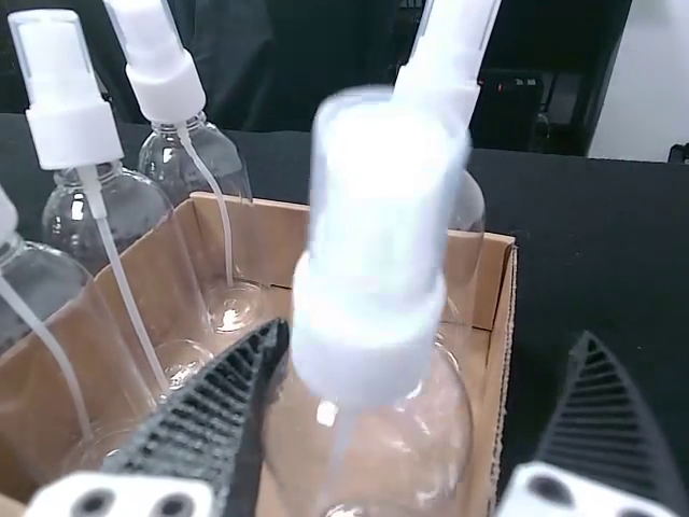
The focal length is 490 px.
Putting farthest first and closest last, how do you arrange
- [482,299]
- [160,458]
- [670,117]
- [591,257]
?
1. [670,117]
2. [591,257]
3. [482,299]
4. [160,458]

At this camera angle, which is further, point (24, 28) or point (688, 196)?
point (688, 196)

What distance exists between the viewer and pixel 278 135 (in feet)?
1.286

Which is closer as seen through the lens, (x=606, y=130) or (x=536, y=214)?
(x=536, y=214)

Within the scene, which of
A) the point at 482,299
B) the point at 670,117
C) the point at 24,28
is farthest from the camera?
the point at 670,117

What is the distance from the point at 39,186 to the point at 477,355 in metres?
0.327

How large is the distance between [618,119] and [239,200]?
1.437m

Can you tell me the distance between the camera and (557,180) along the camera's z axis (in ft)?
1.029

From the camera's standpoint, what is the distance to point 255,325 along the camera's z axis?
0.231 metres

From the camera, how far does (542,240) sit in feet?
0.884

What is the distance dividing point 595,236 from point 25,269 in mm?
263

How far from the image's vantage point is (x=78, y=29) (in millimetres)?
121

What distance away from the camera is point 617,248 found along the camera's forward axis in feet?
0.853

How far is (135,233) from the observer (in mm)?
158

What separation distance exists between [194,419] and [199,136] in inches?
4.54

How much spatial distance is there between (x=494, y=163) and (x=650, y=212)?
0.322 feet

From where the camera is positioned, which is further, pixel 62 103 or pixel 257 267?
pixel 257 267

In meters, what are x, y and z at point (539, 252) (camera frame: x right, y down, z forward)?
(0.107, 0.000, 0.262)

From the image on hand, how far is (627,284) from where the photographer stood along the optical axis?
0.239m

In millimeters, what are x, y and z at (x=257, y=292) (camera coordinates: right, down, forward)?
(-40, 20, 242)

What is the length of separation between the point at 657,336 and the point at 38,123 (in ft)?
0.795

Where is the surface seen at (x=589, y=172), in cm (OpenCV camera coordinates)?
(16.2, -5.1, 31.8)

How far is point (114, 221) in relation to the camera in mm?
152
